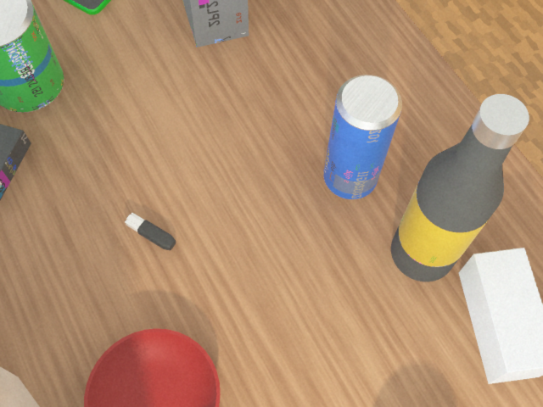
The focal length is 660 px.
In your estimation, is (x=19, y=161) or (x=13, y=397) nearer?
(x=13, y=397)

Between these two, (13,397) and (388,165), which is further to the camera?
(388,165)

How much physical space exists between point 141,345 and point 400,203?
275 millimetres

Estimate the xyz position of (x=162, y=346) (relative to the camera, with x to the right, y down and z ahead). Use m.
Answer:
(-0.093, 0.122, 0.563)

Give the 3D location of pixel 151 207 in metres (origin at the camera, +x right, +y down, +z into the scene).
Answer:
(-0.115, 0.004, 0.632)

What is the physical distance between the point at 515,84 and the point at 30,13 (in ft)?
4.008

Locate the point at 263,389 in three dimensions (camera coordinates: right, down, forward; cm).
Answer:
(-0.7, 15.8, 56.0)

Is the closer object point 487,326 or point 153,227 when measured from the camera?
point 487,326

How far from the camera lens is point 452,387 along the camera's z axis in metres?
0.563

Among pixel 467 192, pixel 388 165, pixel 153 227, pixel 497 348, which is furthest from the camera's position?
pixel 388 165

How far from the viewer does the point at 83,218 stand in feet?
2.056

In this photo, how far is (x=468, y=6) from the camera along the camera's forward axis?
5.342 ft

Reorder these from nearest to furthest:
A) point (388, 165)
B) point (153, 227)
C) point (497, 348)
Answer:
point (497, 348) < point (153, 227) < point (388, 165)

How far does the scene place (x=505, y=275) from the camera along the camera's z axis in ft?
1.817

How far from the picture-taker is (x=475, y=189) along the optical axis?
45.7cm

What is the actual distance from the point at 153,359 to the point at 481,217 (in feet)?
0.963

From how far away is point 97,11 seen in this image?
0.729 metres

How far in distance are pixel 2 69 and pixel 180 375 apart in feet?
1.055

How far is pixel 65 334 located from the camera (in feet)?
1.899

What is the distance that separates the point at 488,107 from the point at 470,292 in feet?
0.736

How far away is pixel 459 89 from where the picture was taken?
0.695 meters

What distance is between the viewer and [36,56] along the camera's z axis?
0.620m
